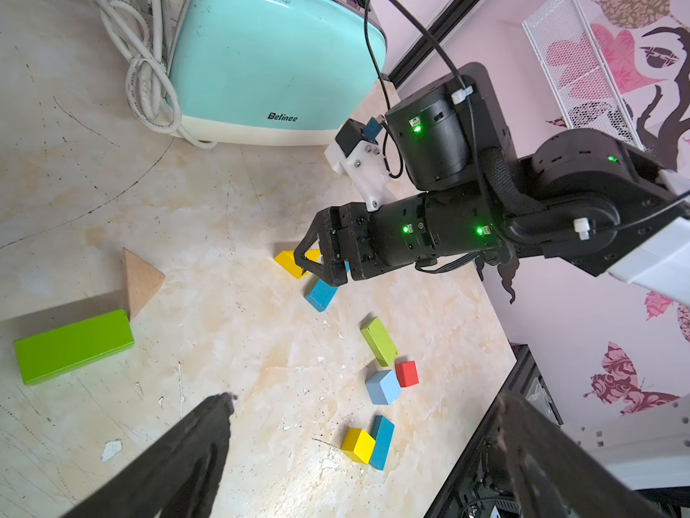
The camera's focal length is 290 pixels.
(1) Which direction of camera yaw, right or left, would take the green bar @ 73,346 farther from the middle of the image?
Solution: right
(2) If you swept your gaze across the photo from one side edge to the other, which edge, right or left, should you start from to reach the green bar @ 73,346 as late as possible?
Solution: right
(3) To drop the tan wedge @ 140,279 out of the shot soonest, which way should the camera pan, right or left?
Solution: right
